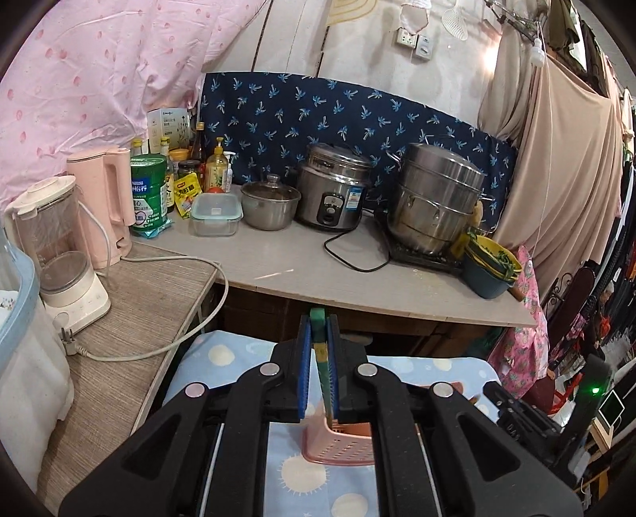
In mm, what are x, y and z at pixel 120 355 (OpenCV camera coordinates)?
(-290, 144, 248)

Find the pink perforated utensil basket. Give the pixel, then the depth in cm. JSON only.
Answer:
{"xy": [338, 449], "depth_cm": 21.9}

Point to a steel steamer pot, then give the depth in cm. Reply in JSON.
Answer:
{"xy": [433, 199], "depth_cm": 63.7}

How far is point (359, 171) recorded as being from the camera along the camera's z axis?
719 millimetres

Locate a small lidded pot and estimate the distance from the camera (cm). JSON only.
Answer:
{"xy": [270, 203], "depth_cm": 67.9}

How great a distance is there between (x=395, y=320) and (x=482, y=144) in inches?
34.56

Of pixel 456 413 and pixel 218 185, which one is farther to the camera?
pixel 218 185

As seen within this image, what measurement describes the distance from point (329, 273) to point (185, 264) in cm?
34.2

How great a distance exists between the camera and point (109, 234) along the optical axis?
36.4 centimetres

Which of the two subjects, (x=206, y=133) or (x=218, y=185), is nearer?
(x=218, y=185)

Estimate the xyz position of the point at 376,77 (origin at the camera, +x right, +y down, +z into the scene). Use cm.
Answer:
(25.0, -77.9, 82.8)

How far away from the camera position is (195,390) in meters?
0.062

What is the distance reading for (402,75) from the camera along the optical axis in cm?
81.2

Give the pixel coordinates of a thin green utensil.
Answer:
(322, 366)

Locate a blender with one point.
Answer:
(63, 255)

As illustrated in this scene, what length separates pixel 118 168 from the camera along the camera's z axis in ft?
1.012

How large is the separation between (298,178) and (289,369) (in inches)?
29.52

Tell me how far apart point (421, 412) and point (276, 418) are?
0.047m

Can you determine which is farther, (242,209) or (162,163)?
(242,209)

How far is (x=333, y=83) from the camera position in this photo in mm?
762

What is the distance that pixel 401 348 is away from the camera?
3.027 ft

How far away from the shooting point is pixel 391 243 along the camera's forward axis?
75.0 centimetres

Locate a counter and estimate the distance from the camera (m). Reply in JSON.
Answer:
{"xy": [318, 263], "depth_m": 0.637}
